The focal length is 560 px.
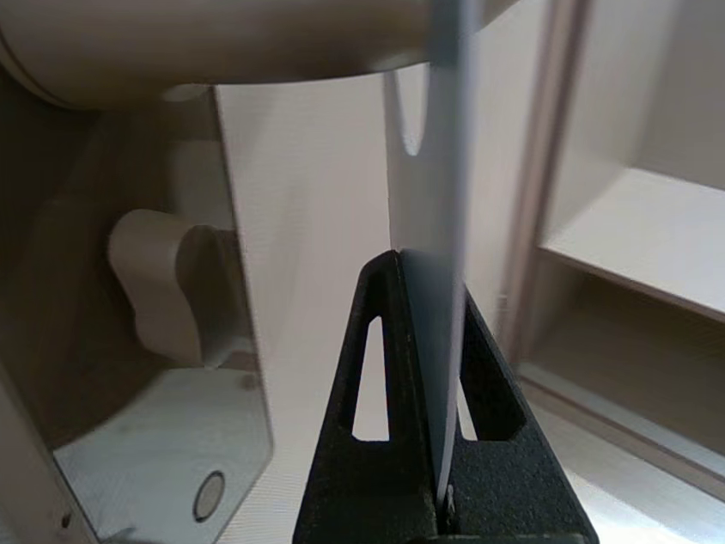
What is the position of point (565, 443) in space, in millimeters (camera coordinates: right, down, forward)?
(431, 367, 1173)

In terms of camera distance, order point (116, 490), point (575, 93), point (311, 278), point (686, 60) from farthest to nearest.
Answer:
point (686, 60) > point (575, 93) > point (311, 278) > point (116, 490)

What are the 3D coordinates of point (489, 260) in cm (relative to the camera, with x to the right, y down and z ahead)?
(20.5, -1.7, 91.4)

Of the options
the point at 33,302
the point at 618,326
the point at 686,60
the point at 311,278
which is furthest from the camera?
the point at 618,326

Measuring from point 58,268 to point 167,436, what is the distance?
8.6 centimetres

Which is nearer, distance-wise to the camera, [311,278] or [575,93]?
[311,278]

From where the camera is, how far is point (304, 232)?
294 mm

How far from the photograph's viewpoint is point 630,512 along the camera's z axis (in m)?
1.044

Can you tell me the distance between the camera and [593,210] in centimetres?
119.9

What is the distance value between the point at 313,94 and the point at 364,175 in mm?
73

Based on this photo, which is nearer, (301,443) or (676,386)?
(301,443)

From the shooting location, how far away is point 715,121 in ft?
3.759

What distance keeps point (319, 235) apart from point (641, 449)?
1.108 m

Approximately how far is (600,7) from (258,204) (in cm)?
80.6

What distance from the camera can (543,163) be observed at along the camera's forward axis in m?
0.951

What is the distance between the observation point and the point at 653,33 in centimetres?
107.3

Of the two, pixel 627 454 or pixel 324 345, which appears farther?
pixel 627 454

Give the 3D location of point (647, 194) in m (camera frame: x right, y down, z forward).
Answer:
(0.616, -0.166, 1.219)

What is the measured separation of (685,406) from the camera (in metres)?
1.182

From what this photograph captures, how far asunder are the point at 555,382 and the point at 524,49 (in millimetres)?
786

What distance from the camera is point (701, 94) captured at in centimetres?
113.9

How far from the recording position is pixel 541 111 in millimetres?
891

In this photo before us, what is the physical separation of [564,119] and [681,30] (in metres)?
0.422
